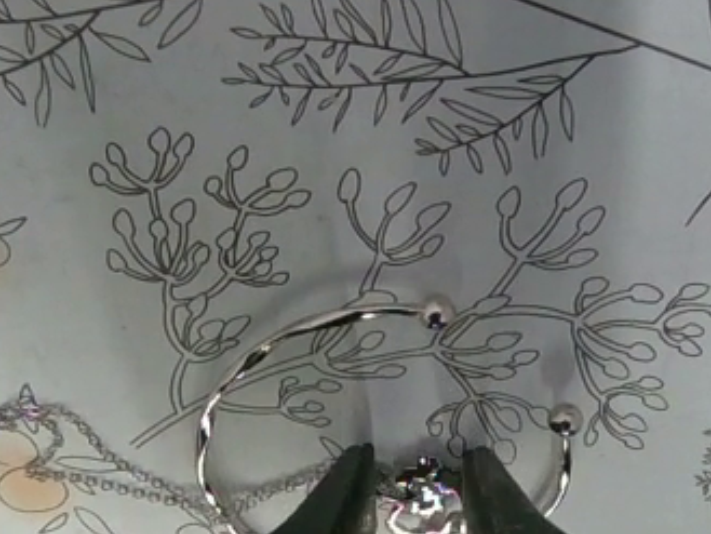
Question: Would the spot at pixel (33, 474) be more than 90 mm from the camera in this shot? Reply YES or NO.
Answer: YES

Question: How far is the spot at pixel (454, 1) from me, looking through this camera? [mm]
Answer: The camera is 115 mm from the spot at pixel (454, 1).

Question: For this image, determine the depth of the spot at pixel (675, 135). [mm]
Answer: Roughly 122 mm.

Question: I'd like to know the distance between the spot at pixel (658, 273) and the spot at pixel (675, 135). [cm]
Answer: Best guess: 2.2 cm.

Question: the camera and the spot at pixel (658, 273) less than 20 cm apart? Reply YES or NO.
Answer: YES

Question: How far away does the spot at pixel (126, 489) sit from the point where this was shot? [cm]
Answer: Estimated at 15.2 cm.

